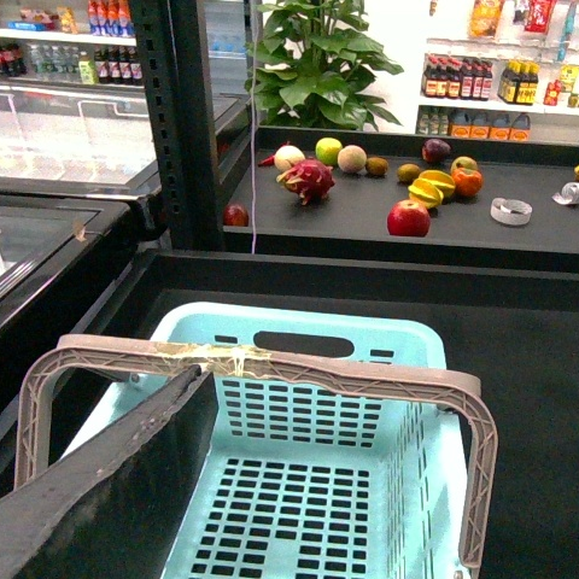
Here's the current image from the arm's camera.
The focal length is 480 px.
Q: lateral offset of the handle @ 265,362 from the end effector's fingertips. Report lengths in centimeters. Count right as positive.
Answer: -6.4
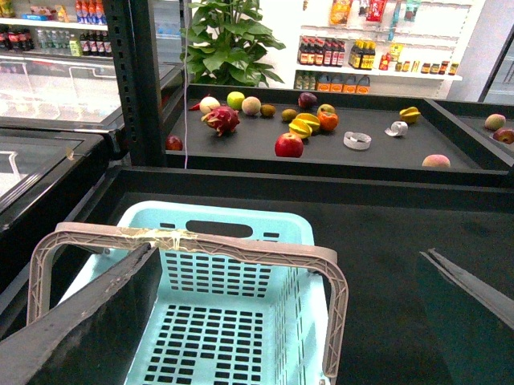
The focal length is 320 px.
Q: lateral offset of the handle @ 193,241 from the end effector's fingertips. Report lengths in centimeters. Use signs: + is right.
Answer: -6.4
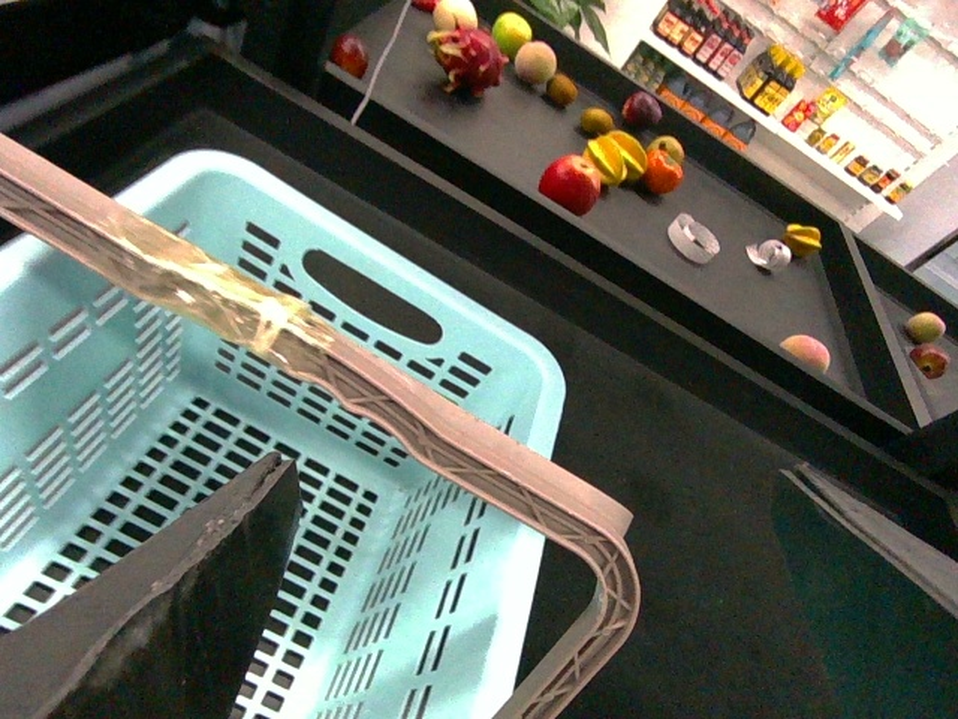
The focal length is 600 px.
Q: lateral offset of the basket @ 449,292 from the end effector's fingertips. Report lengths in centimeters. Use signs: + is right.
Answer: -2.9
